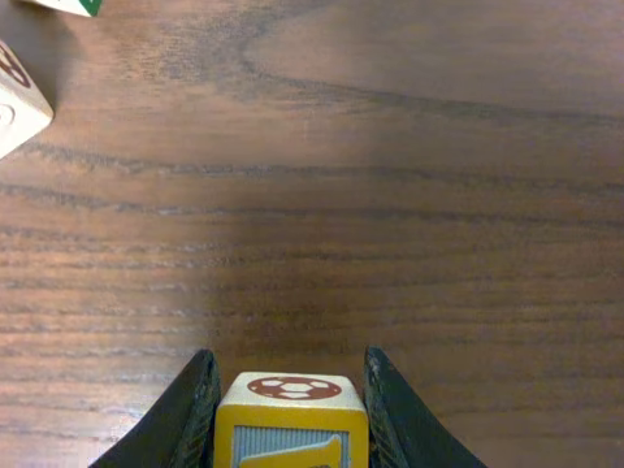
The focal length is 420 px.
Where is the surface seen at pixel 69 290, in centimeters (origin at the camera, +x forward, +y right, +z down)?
(11.3, -6.8, 1.6)

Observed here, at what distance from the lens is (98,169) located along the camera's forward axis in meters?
0.12

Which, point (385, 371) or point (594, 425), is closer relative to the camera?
point (385, 371)

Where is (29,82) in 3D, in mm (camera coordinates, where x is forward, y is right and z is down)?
(116, -82, -44)

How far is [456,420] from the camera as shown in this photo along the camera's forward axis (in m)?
0.11

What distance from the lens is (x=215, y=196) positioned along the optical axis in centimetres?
11.8

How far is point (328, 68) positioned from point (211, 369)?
0.09 metres

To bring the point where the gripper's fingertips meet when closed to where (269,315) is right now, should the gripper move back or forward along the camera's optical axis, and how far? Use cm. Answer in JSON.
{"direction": "forward", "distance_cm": 2.0}

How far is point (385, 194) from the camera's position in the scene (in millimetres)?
120

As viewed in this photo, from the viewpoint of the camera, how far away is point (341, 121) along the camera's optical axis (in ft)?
0.40

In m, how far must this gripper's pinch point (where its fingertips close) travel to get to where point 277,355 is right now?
0.02

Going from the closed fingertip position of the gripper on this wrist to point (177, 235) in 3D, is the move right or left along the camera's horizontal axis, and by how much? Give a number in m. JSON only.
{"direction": "left", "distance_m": 0.031}

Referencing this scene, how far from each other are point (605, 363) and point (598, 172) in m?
0.05

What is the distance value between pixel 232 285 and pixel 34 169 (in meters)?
0.07

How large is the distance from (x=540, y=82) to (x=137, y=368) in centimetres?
14.0

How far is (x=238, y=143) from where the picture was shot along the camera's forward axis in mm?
120

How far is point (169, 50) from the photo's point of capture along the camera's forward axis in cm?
12.3

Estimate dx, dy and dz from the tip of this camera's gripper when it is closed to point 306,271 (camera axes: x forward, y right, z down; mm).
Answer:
(22, 5, -24)

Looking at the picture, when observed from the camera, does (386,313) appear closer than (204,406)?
No

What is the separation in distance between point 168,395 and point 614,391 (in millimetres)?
114

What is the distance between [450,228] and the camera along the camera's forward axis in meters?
0.12

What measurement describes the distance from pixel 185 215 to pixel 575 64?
0.397 ft

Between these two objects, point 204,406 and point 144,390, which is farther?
point 144,390

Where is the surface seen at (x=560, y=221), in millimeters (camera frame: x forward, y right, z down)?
(121, 69, -3)

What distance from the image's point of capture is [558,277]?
0.12 metres
